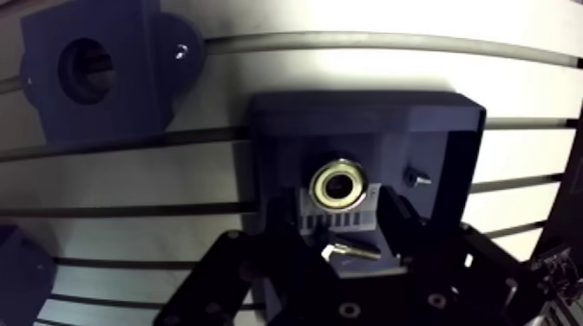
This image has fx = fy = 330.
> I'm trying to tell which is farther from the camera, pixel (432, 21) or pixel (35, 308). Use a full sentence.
Comparing pixel (35, 308) and pixel (432, 21), the more distant object is pixel (35, 308).
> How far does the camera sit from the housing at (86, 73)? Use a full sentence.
Looking through the camera, the housing at (86, 73) is about 16.3 centimeters away.
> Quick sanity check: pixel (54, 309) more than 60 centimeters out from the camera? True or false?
false
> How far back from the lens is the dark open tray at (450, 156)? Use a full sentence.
The dark open tray at (450, 156) lies at roughly 18.5 centimeters from the camera.
